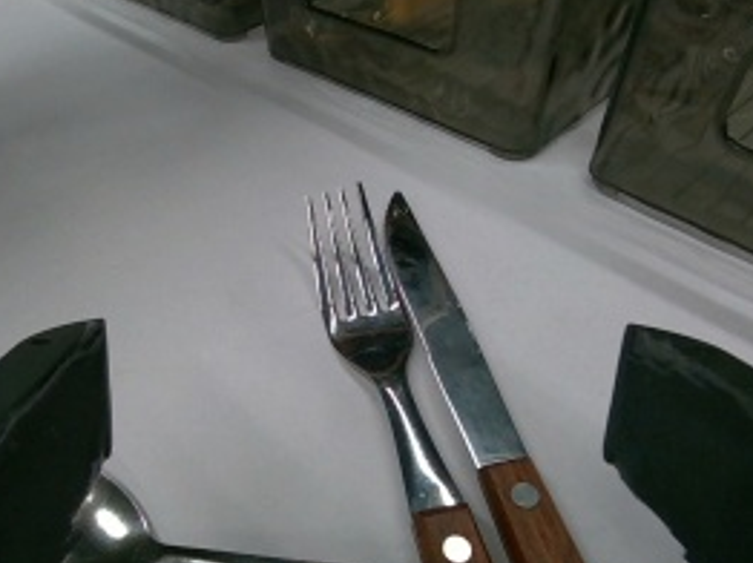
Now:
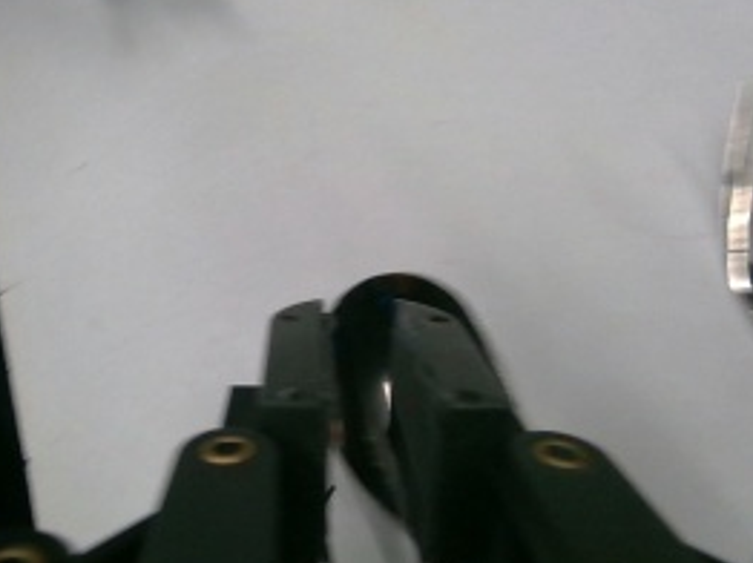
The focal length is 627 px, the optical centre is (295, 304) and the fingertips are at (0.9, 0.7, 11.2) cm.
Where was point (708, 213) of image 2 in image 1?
[312, 292]
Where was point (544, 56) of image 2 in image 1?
[192, 200]
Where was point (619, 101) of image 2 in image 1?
[247, 223]
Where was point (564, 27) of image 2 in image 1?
[206, 177]
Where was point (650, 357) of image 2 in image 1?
[277, 406]
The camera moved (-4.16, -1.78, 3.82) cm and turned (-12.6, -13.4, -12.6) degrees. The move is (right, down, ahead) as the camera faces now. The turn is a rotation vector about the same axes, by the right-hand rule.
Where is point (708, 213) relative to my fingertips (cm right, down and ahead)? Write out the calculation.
In image 1: (312, 292)
Lens distortion: small
Without the rotation = (312, 292) rotated by (12.6, 13.4, 12.6) degrees = (483, 170)
Parallax in x = 483 − 708 = -225 px
Pixels from centre = 483 − 295 = 188 px
Depth = (focal length × move right − pixels from centre × move ahead) ÷ parallax = (627 × (-4.16) − 188 × 3.82) ÷ (-225) = (-2608.32 − 718.16) ÷ (-225) = -3326.48 ÷ (-225) = 14.8 cm
Right of the camera = (x − centre x) × depth ÷ focal length = (708 − 295) × 14.8 ÷ 627 = 9.7 cm
Down from the camera = (y − centre y) × depth ÷ focal length = (213 − 304) × 14.8 ÷ 627 = -2.1 cm
From the fingertips = (right, down, depth) − fingertips = (9.7, -2.1, 14.8) − (0.9, 0.7, 11.2) = (8.8, -2.8, 3.6) cm
Between the fingers? no
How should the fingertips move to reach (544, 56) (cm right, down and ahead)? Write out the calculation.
In image 1: (192, 200)
Lens distortion: small
Without the rotation = (192, 200) rotated by (12.6, 13.4, 12.6) degrees = (380, 47)
Parallax in x = 380 − 544 = -164 px
Pixels from centre = 380 − 295 = 85 px
Depth = (focal length × move right − pixels from centre × move ahead) ÷ parallax = (627 × (-4.16) − 85 × 3.82) ÷ (-164) = (-2608.32 − 324.7) ÷ (-164) = -2933.02 ÷ (-164) = 17.9 cm
Right of the camera ≈ 7.2 cm
Down from the camera ≈ -7.2 cm
From the fingertips = (right, down, depth) − fingertips = (7.2, -7.2, 17.9) − (0.9, 0.7, 11.2) = (6.3, -7.9, 6.7) cm
Between the fingers? no
